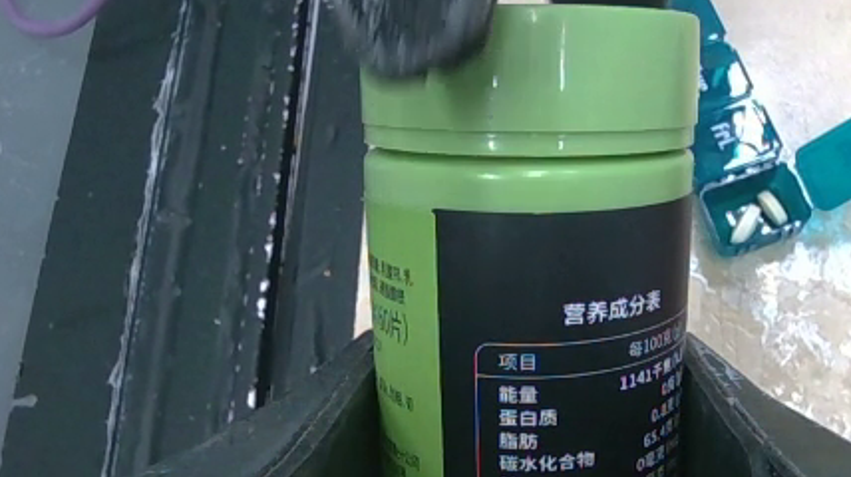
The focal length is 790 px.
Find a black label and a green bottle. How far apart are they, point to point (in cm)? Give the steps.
Black label: pixel (561, 307), depth ≈ 10.0 cm
Green bottle: pixel (531, 167), depth ≈ 9.7 cm
Offset in the image plane ≈ 1.8 cm
Depth offset = 10.0 − 9.7 = 0.3 cm
Straight-line distance = √(offset in the image plane² + depth offset²) = √(1.8² + 0.3²) = 1.8 cm
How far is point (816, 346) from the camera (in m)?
0.309
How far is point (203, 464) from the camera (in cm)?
8.4
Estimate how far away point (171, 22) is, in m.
0.391
